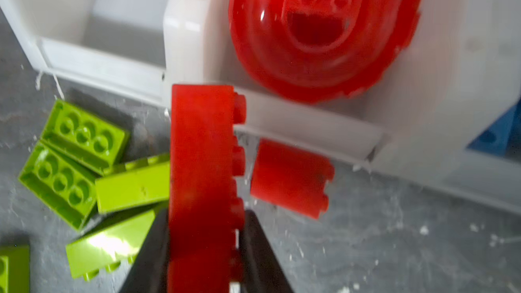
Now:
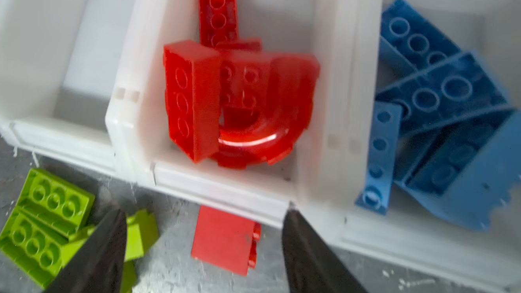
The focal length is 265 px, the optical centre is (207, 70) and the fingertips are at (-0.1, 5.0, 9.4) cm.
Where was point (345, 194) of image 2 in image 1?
[485, 112]
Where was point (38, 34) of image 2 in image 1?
out of view
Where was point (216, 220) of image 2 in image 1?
[282, 155]
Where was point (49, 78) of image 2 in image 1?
[79, 0]
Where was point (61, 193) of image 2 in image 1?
[91, 127]
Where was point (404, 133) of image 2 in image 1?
out of view
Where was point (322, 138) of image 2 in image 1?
[456, 42]
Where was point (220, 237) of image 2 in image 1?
[286, 175]
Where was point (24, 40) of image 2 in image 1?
out of view
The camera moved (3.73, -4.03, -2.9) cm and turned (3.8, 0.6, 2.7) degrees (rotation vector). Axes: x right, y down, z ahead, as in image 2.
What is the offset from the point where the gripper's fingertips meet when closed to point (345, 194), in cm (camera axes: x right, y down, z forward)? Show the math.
Match in image 1: (485, 112)
Lens distortion: small
Without the rotation = (485, 112) rotated by (-3.8, -0.6, -2.7) degrees = (484, 116)
Disparity in x = 484 - 345 = 139 px
Pixels from centre = 484 - 207 = 277 px
Depth = (focal length * move right - pixels from centre * move ahead) / disparity = (265 * 3.73 - 277 * (-2.9)) / 139 = (988.45 - (-803.3)) / 139 = 1791.75 / 139 = 12.9 cm
Right of the camera: about 6.8 cm
Down from the camera: about 5.7 cm
Offset = (right, down, depth) - fingertips = (6.8, 5.7, 12.9) - (-0.1, 5.0, 9.4) = (6.9, 0.7, 3.5) cm
Between the fingers? no
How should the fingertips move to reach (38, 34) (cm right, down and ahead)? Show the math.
Match in image 1: out of view, so can't triangulate
Depth: about 21.8 cm
Right of the camera: about -13.9 cm
Down from the camera: about -2.8 cm
Offset = (right, down, depth) - fingertips = (-13.9, -2.8, 21.8) - (-0.1, 5.0, 9.4) = (-13.8, -7.8, 12.4) cm
Between the fingers? no
